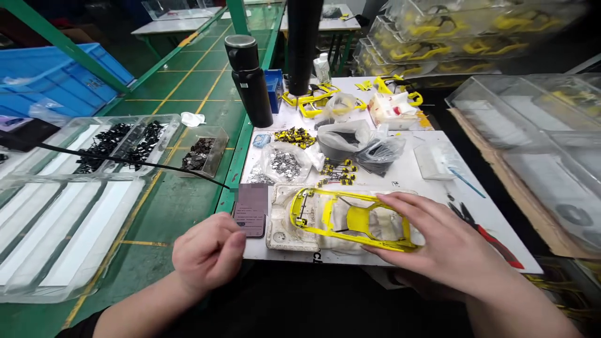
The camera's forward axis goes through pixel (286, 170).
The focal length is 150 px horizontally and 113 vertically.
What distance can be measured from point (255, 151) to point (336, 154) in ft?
0.786

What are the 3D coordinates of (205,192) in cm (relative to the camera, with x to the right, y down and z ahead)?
(-22.5, 8.0, 41.3)

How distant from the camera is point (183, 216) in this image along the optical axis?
37.8 cm

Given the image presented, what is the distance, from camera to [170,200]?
404mm

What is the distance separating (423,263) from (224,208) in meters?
0.376

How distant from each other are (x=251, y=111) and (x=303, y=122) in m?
0.185

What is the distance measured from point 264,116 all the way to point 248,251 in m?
0.490

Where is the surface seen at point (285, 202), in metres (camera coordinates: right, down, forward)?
(-0.002, 0.088, 0.306)

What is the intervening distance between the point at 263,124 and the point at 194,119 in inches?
10.89

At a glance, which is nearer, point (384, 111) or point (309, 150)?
point (309, 150)

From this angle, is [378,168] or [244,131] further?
[244,131]

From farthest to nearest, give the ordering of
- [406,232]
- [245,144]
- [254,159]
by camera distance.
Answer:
1. [245,144]
2. [254,159]
3. [406,232]

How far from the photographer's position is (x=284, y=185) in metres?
0.318

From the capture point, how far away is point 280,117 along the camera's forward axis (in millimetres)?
552

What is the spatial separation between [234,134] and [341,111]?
39.3 centimetres

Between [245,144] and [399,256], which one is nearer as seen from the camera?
[399,256]

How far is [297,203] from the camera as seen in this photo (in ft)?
0.861

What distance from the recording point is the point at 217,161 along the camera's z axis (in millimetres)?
447

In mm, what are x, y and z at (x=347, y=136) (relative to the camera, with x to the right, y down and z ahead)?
(165, -121, 394)

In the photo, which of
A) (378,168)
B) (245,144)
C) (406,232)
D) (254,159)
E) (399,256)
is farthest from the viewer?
(245,144)

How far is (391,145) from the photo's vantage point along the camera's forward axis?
1.159 ft

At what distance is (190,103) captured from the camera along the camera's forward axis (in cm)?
66.1

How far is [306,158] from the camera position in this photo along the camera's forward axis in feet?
1.261
